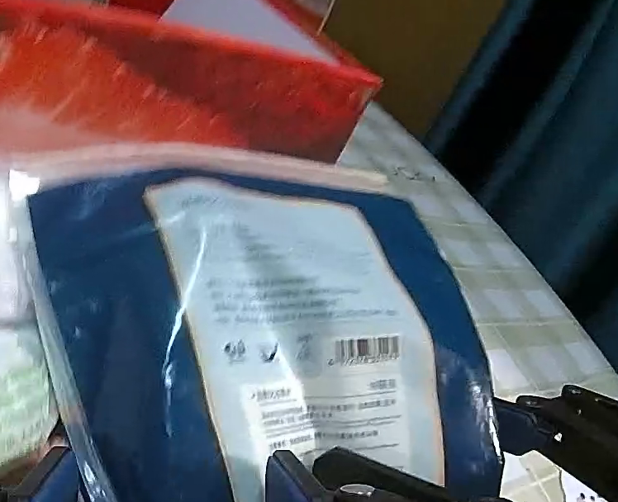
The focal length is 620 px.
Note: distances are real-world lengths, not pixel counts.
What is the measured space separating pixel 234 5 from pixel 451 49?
1.625 ft

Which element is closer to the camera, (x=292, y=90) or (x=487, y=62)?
(x=292, y=90)

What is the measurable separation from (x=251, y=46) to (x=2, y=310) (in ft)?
0.494

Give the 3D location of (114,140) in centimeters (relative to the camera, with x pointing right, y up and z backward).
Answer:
(-7.9, 4.7, -24.6)

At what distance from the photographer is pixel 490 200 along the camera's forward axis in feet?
2.686

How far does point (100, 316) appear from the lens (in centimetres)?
16.6

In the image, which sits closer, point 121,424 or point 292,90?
point 121,424

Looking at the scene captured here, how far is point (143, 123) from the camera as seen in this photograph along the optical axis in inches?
9.77

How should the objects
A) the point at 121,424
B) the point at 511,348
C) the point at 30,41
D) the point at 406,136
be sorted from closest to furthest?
the point at 121,424
the point at 30,41
the point at 511,348
the point at 406,136

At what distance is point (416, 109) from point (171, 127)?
0.649 meters

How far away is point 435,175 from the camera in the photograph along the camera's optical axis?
65.0 cm

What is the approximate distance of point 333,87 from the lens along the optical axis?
0.949 feet

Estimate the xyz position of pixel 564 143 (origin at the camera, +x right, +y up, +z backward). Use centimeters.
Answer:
(28.7, 12.2, -63.9)

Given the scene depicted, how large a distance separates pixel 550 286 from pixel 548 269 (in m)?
0.018

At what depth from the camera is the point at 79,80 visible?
0.220 meters

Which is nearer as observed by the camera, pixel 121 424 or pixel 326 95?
pixel 121 424

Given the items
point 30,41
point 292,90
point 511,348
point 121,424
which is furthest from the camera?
point 511,348

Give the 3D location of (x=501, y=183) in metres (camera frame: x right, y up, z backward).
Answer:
(0.264, 0.094, -0.813)

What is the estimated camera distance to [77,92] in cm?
22.2

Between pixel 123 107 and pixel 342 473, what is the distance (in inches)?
6.42

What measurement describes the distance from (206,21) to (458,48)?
0.504 meters

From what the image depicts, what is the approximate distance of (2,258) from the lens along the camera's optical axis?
0.175 metres

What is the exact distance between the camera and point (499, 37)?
2.580 ft
